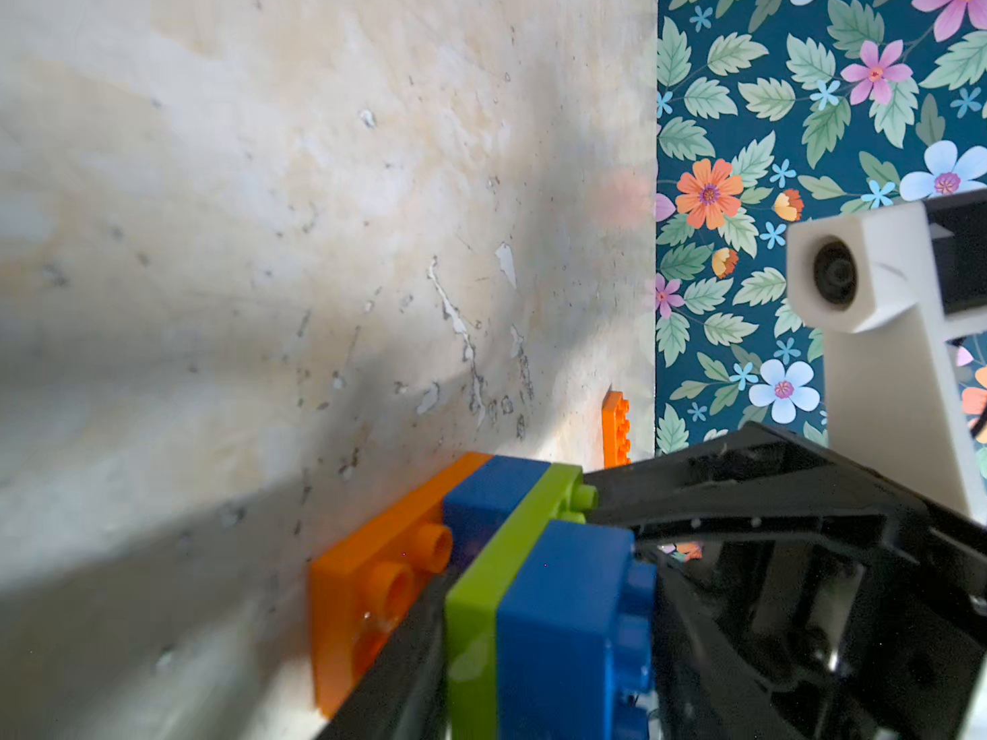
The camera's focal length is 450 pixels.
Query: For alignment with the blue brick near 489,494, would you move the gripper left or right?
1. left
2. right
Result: 1. left
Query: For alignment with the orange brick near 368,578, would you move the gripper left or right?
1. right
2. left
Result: 2. left
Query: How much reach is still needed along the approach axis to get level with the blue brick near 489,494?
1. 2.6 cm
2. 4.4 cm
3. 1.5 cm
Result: 1. 2.6 cm
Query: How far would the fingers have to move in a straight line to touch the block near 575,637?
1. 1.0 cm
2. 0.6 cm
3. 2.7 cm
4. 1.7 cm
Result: 3. 2.7 cm
